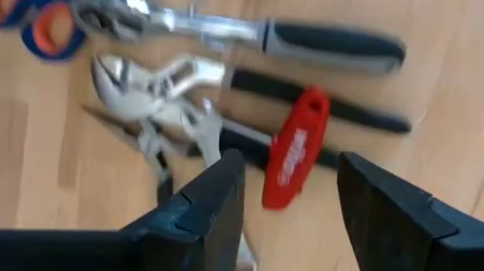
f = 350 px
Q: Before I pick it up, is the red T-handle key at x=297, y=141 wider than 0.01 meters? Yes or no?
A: yes
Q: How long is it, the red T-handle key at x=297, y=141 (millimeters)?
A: Somewhere around 77 millimeters.
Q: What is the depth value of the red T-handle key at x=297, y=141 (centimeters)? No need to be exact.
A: It's 20 centimeters away.
